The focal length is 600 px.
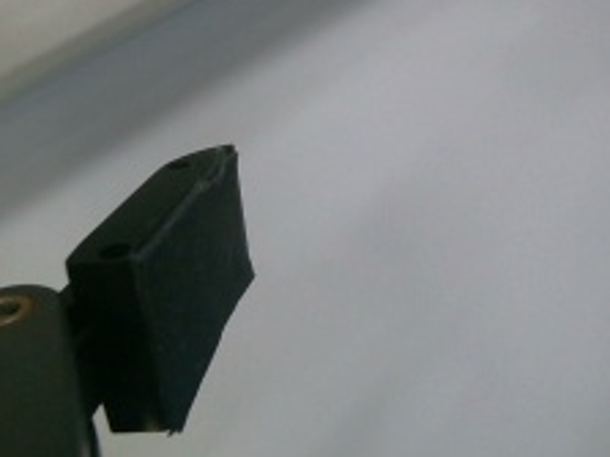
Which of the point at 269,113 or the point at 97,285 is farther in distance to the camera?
the point at 269,113

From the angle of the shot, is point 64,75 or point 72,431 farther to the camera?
point 64,75

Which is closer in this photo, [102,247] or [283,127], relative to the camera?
[102,247]

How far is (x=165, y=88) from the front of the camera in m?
0.247

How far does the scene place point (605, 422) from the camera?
0.181 m

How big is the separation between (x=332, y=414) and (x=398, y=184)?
87 millimetres

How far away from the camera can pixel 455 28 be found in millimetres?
258

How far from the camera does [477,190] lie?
0.221 metres

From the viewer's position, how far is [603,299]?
0.653 feet

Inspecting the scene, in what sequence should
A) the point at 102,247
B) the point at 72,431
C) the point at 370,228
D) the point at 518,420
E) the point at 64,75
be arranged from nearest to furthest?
the point at 72,431, the point at 102,247, the point at 518,420, the point at 370,228, the point at 64,75

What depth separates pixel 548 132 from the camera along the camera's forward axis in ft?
0.759

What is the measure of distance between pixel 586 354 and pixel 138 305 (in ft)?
0.541

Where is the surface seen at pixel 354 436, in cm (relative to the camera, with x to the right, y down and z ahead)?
(1.6, 6.3, 18.4)

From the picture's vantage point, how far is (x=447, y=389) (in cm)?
18.9

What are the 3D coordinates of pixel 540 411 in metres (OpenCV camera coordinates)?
(0.076, 0.059, 0.184)

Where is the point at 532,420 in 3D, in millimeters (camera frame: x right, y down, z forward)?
(72, 61, 183)

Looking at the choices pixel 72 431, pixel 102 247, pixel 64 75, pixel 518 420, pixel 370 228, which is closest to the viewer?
pixel 72 431

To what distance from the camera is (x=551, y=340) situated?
194mm

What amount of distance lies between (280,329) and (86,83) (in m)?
0.129

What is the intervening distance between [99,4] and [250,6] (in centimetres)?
6.0

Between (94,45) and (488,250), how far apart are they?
0.174 meters

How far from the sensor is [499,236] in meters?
0.212

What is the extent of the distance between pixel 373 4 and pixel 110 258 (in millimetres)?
220
